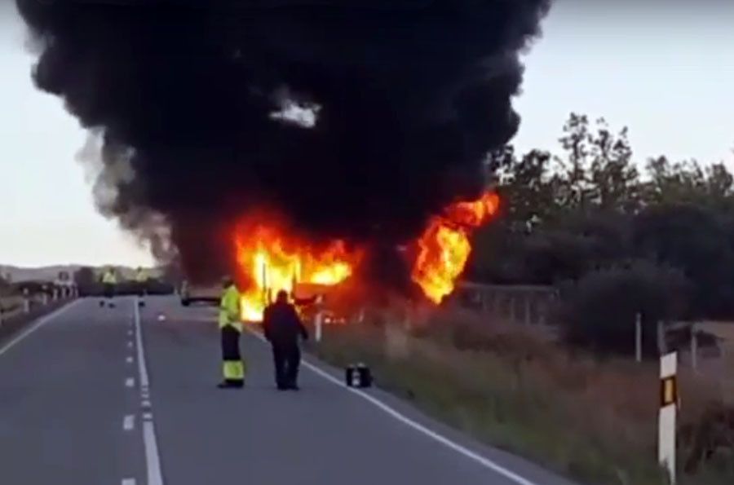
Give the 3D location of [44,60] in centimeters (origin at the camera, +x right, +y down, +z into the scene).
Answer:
(-987, -557, 5191)

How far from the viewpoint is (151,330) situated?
45125 millimetres

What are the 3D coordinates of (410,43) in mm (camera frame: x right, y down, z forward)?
(1314, -5994, 51094)

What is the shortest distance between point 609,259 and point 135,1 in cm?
1768

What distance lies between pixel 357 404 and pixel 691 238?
3818 cm

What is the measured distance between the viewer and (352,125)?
53250 millimetres

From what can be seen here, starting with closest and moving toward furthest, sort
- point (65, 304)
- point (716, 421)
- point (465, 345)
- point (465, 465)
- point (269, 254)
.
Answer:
point (465, 465)
point (716, 421)
point (465, 345)
point (269, 254)
point (65, 304)

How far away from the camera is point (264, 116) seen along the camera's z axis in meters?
53.4

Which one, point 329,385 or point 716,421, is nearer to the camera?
point 716,421

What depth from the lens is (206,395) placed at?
78.4 feet

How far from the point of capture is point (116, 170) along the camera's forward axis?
55406 millimetres

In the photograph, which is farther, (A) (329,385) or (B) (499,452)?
(A) (329,385)

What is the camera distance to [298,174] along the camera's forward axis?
5328 cm

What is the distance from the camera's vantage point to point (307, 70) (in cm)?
5122

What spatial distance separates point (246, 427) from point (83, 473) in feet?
14.3

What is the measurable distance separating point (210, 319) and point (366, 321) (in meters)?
12.6

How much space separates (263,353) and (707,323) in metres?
17.8

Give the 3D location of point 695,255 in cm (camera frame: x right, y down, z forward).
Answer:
(1111, 44, 5741)

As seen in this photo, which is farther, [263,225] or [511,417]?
[263,225]

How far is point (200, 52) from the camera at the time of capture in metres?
52.2

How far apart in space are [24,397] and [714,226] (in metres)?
41.2

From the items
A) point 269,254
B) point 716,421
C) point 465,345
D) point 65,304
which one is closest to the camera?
point 716,421

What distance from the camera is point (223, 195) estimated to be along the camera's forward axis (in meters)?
54.0
